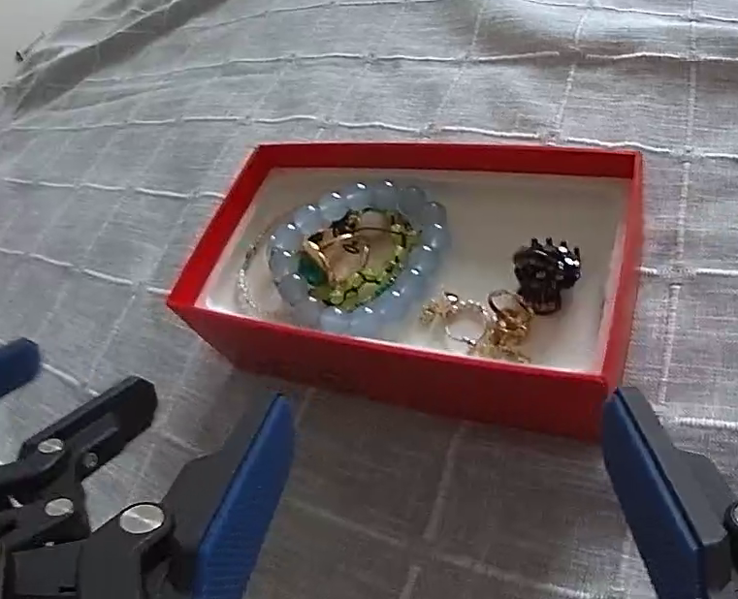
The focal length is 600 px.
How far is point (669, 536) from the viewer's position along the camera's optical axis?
7.5cm

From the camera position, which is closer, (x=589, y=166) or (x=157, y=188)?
(x=589, y=166)

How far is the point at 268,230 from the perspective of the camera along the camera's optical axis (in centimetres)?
27.0

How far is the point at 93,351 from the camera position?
0.328 metres

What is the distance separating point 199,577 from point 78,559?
2.2cm

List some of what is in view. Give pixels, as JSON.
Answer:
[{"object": "pale blue bead bracelet", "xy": [350, 268]}]

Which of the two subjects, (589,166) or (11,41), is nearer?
(589,166)

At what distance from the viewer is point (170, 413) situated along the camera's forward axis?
0.283 m

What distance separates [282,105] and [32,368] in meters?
0.251

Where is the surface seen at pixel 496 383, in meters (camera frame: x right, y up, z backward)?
(0.039, -0.027, -0.184)

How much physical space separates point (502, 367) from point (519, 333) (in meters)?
0.031

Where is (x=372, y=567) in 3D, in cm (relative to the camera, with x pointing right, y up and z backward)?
(-0.1, -10.1, -21.0)

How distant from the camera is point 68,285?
37.2 cm

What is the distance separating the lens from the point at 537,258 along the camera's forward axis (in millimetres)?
197

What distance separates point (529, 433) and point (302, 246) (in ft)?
0.375

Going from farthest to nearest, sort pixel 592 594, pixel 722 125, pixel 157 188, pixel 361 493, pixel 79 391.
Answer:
pixel 157 188, pixel 79 391, pixel 722 125, pixel 361 493, pixel 592 594

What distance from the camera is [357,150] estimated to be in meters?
0.258

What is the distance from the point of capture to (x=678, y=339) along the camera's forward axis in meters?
0.212
